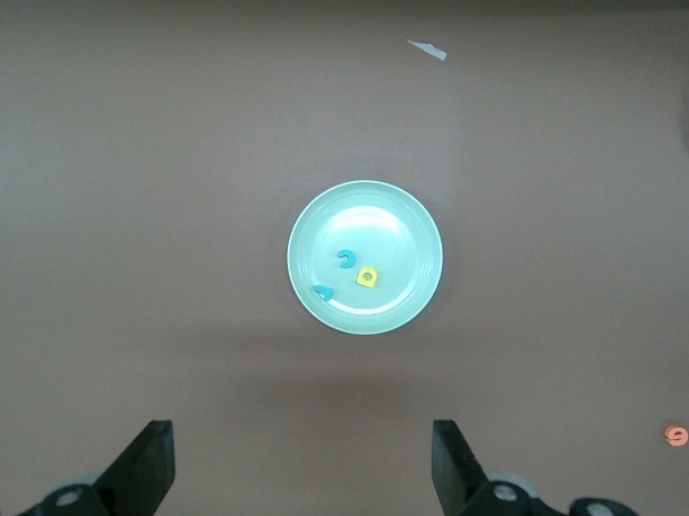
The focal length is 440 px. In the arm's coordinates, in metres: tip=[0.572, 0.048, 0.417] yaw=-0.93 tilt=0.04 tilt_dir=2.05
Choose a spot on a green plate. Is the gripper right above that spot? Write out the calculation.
Green plate: at (365, 242)
Spot straight below the gripper: (338, 285)
Error right in the image ≈ 0.036 m
Error up in the image ≈ 0.055 m
Image right, in the arm's axes = (cos(yaw), sin(yaw)) = (cos(-0.93), sin(-0.93)) = (0.598, -0.802)
Image up, in the arm's axes = (-sin(yaw), cos(yaw)) = (0.802, 0.598)
Move = error right × image right + error up × image up = 0.036 × (0.598, -0.802) + 0.055 × (0.802, 0.598) = (0.066, 0.004) m
New position = tip + move = (0.572, 0.048) + (0.066, 0.004) = (0.638, 0.052) m
Length of the move = √(0.066² + 0.004²) = 0.066 m
Lined up (within 0.02 m)? 0.066 ≥ 0.02, so no
